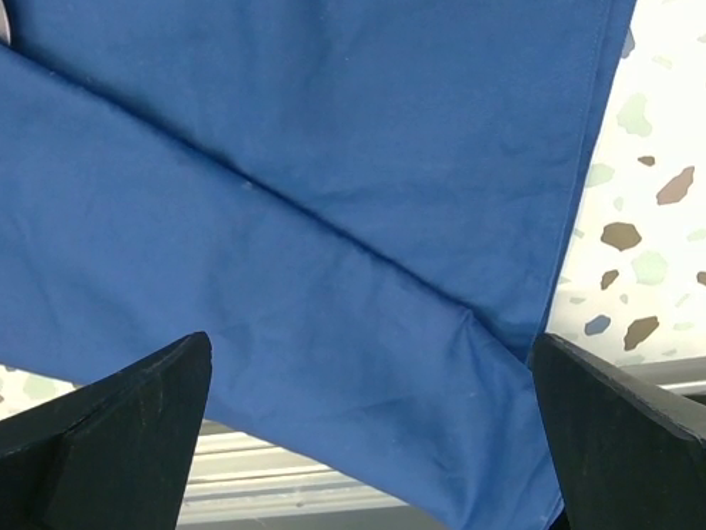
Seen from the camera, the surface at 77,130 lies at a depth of 265 mm.
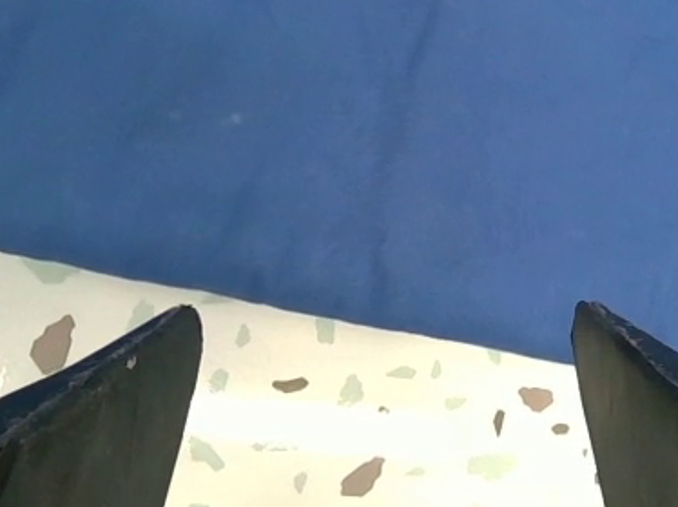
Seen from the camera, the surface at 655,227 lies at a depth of 337 mm.
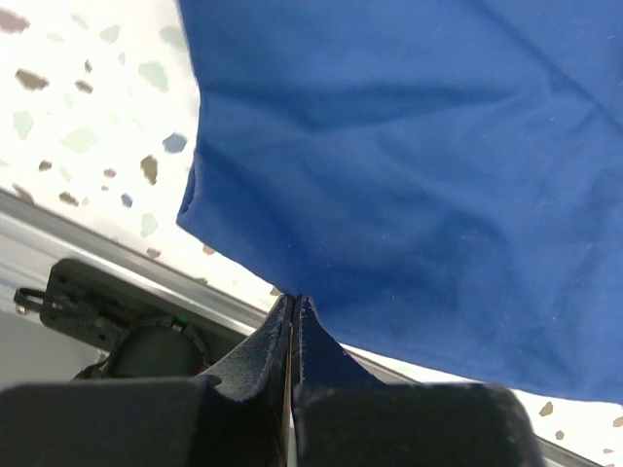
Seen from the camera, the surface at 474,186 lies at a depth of 219 mm.
